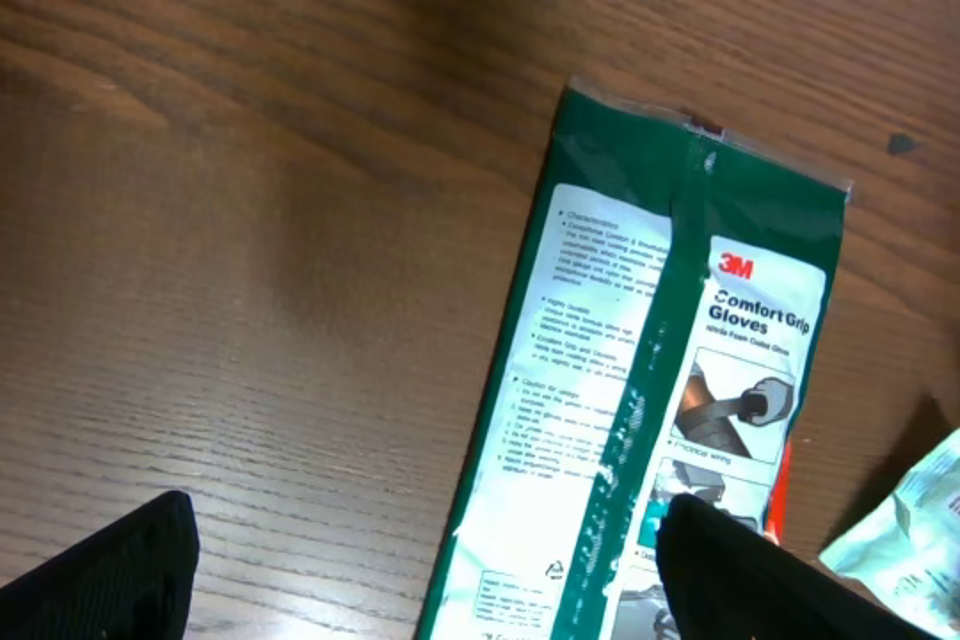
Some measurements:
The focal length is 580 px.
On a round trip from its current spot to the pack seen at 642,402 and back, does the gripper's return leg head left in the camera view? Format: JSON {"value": "yes"}
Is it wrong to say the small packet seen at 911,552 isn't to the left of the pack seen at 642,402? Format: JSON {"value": "no"}
